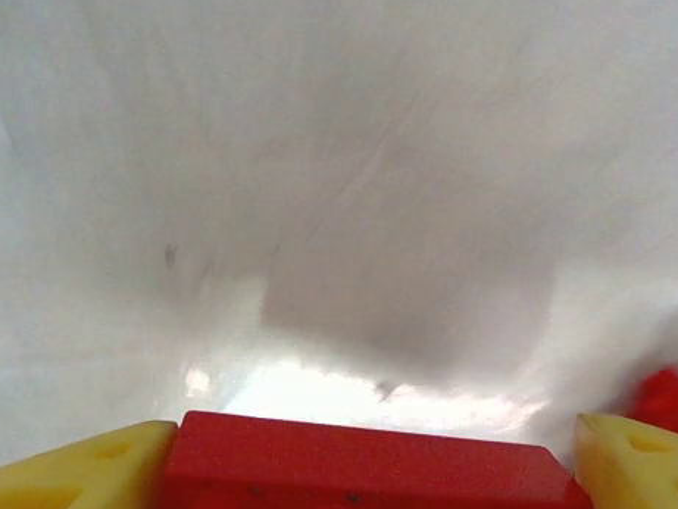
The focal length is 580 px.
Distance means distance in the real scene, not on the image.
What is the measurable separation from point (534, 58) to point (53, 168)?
0.112 meters

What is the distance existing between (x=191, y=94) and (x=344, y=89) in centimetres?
3.4

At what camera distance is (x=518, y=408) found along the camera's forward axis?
144 millimetres

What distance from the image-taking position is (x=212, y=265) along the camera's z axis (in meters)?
0.138

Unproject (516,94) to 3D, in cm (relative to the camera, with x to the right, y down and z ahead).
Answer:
(4.0, -3.6, 12.6)

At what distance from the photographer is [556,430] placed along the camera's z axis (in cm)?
14.5

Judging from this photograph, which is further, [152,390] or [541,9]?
[152,390]

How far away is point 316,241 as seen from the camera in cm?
13.6

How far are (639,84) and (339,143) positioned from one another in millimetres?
69

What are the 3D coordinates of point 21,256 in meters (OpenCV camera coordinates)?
(-0.075, 0.000, 0.139)

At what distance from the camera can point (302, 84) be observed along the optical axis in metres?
0.128

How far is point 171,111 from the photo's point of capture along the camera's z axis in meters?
0.130

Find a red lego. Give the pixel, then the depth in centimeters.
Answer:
(362, 487), 7.3 centimeters

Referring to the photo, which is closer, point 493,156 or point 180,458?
point 180,458

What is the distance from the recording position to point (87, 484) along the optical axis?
0.237 ft

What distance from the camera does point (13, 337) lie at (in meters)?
0.144

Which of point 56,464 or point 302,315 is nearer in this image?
point 56,464

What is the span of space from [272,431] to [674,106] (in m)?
0.112
